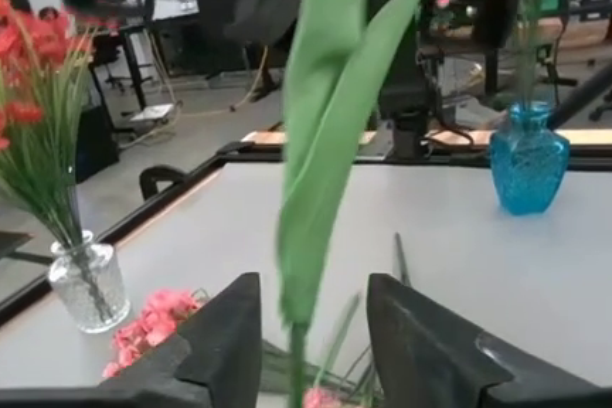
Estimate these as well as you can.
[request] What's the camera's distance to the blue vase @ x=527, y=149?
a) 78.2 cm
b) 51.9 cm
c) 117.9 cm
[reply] b
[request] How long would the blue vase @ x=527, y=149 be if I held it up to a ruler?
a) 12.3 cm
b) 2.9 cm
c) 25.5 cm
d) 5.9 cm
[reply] a
